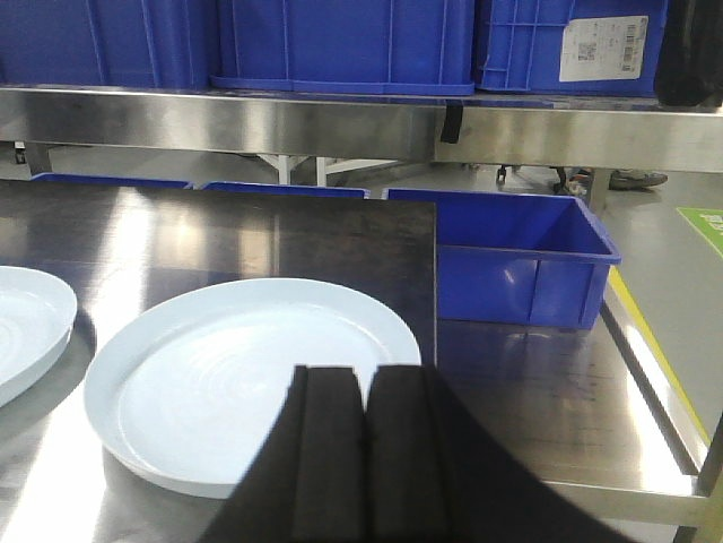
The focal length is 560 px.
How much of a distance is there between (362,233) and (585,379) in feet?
2.28

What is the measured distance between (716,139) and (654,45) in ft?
0.64

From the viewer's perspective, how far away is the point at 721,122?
1.740ft

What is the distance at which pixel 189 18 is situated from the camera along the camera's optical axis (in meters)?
0.66

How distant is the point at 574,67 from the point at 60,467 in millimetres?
675

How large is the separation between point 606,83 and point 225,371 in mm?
598

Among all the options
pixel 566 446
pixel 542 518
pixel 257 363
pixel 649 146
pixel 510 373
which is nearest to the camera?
pixel 542 518

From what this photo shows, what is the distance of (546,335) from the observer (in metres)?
1.08

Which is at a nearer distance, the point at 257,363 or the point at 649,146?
the point at 257,363

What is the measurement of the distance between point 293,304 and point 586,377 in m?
0.81

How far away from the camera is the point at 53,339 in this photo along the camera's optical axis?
14.20 inches

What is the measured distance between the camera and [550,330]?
108.8 centimetres

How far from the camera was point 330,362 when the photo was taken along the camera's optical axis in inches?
13.57

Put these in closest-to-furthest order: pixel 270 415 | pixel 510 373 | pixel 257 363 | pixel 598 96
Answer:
1. pixel 270 415
2. pixel 257 363
3. pixel 598 96
4. pixel 510 373

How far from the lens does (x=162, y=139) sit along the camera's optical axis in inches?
24.05

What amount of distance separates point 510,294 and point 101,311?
0.83 meters

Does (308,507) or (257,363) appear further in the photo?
(257,363)

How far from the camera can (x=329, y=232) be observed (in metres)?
0.53

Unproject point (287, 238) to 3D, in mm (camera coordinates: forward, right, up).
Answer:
(518, -68, 13)

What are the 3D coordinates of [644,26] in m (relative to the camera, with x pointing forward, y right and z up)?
(0.667, 0.335, 0.266)

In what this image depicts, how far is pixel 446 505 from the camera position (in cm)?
7.6

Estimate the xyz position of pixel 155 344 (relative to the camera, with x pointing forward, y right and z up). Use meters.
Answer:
(0.351, -0.129, -0.058)

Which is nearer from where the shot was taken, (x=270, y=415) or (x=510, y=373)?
(x=270, y=415)
